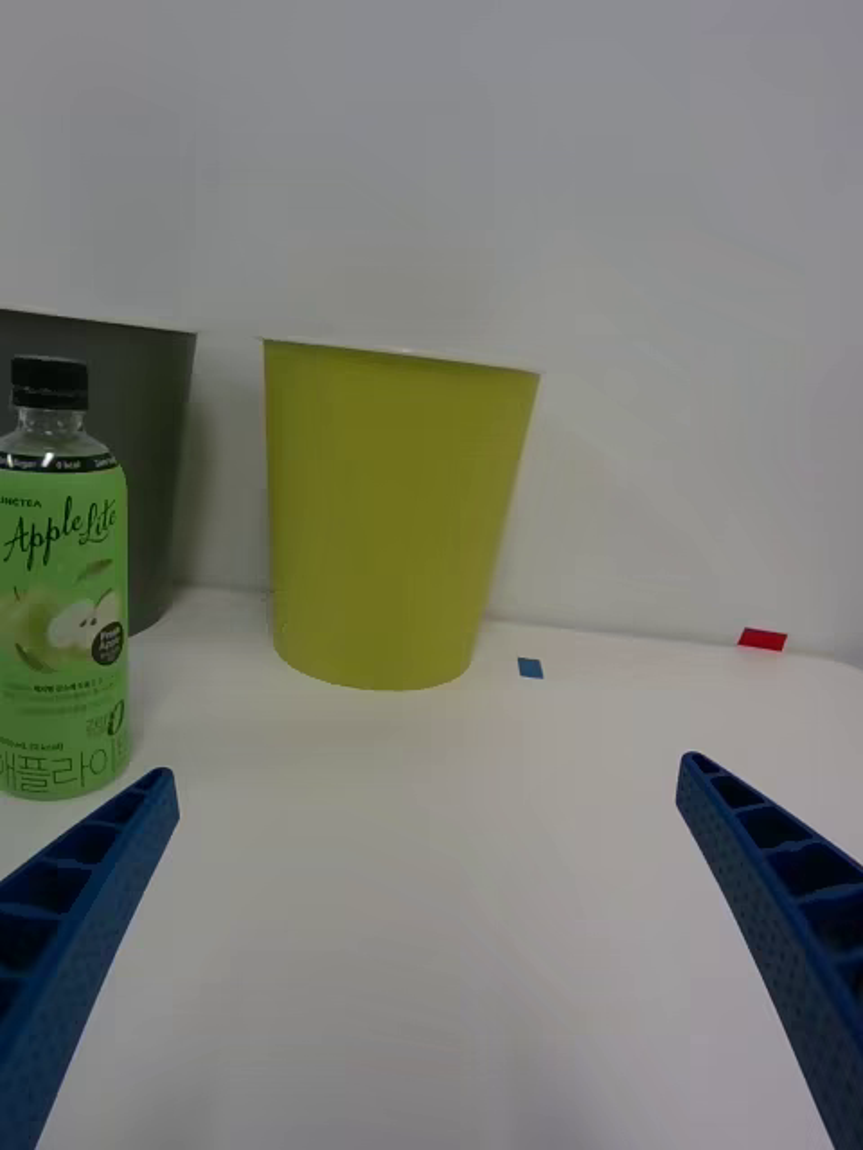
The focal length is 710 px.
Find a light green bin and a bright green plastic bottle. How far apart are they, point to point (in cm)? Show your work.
Light green bin: at (392, 511), depth ≈ 45.2 cm
Bright green plastic bottle: at (60, 608), depth ≈ 31.1 cm
Difference across the image ≈ 15.1 cm
Depth difference = 45.2 − 31.1 = 14.1 cm
Straight-line distance = √(difference across the image² + depth difference²) = √(15.1² + 14.1²) = 20.7 cm
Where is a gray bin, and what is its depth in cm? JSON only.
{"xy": [151, 450], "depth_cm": 49.7}
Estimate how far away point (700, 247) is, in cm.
55.7
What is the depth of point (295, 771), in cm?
39.1
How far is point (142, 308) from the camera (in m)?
0.57
